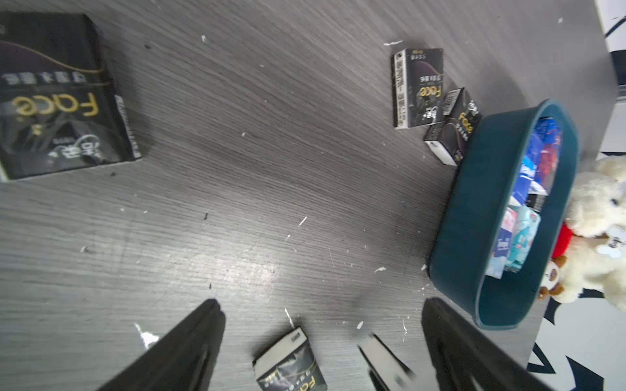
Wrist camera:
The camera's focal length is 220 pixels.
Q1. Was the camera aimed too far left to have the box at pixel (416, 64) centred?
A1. yes

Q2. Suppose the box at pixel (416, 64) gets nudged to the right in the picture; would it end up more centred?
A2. no

